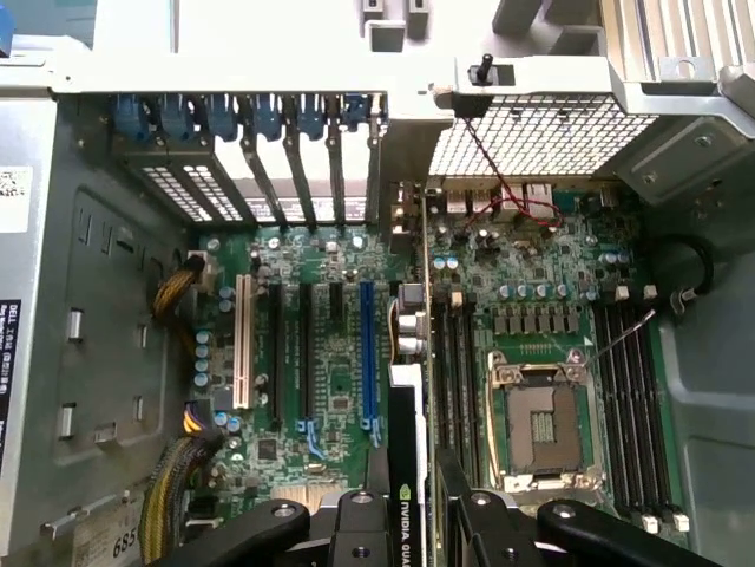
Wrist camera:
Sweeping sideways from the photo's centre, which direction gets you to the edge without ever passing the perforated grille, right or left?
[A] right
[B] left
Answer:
B
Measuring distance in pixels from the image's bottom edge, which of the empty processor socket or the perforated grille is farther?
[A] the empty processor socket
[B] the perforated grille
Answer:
B
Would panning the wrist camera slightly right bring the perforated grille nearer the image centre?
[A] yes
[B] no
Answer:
A
